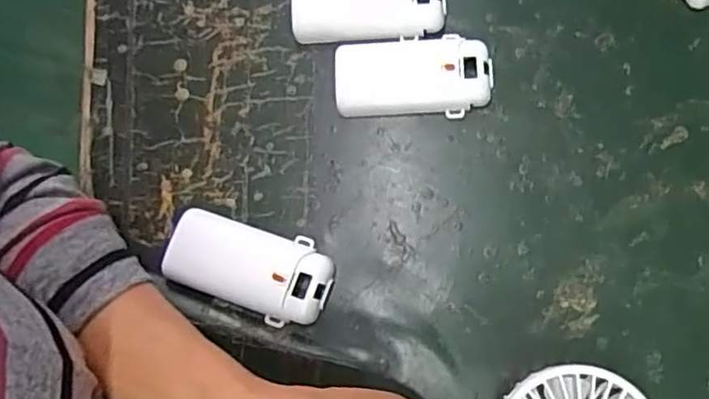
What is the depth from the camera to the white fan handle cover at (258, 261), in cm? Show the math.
Edges: (171, 231), (327, 299)
Physical size parallel to the image plane ~ 9.8 cm
Size in pixels = sqrt((327 - 171)**2 + (299 - 231)**2) = 170 px
Focal length ~ 630 px
Depth = focal length * physical size / size in pixels = 630 * 9.8 / 170 = 36.3 cm
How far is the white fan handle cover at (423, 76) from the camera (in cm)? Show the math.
Edges: (334, 76), (493, 76)
Physical size parallel to the image plane ~ 9.6 cm
Size in pixels = 493 - 334 = 159 px
Depth = focal length * physical size / size in pixels = 630 * 9.6 / 159 = 38.0 cm
